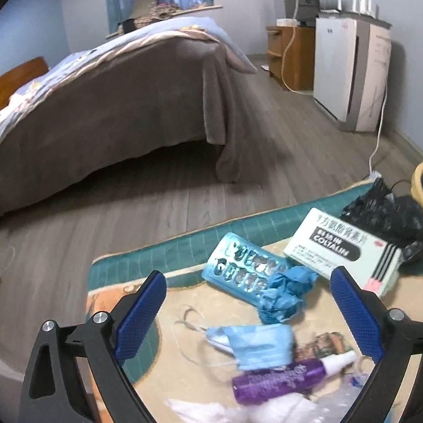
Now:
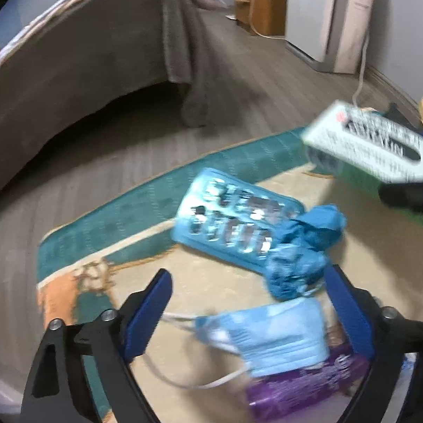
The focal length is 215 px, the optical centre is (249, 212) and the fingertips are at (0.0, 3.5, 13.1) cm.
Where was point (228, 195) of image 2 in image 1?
[242, 253]
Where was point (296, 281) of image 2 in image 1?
[276, 312]
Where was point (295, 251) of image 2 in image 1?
[276, 293]
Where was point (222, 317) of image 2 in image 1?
[225, 327]
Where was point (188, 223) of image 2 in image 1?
[213, 268]
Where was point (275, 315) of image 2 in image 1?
[259, 330]
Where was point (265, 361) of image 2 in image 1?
[249, 360]
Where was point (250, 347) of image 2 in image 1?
[240, 348]
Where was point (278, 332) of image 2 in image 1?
[259, 341]
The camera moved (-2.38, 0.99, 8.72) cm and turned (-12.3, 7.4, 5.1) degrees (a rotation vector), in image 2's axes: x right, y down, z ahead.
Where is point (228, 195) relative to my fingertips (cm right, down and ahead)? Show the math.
Match in image 1: (242, 253)
Lens distortion: too large to triangulate
Estimated depth: about 17.1 cm
Right of the camera = (x - centre x) * depth / focal length = (228 - 249) * 17.1 / 215 = -1.7 cm
Down from the camera = (y - centre y) * depth / focal length = (195 - 212) * 17.1 / 215 = -1.4 cm
Offset = (right, down, depth) - fingertips = (-1.7, -1.4, 17.1) - (0.0, 3.5, 13.1) = (-1.7, -4.9, 4.0) cm
Is that point where the fingertips would close? no
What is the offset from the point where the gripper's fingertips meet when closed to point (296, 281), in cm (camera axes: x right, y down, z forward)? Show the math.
Match in image 1: (276, 312)
Lens distortion: large, but it mostly cancels out here
Without the rotation = (276, 312) rotated by (12.3, -7.4, -5.1) degrees = (253, 258)
Parallax in x = 253 - 296 = -43 px
Pixels from centre = 253 - 249 = 4 px
Depth = (focal length * move right - pixels from centre * move ahead) / parallax = (215 * (-2.38) - 4 * 8.72) / (-43) = (-511.7 - 34.88) / (-43) = -546.58 / (-43) = 12.7 cm
Right of the camera: about 3.0 cm
Down from the camera: about 4.3 cm
Offset = (right, down, depth) - fingertips = (3.0, 4.3, 12.7) - (0.0, 3.5, 13.1) = (3.0, 0.8, -0.4) cm
Is that point where the fingertips would close? maybe
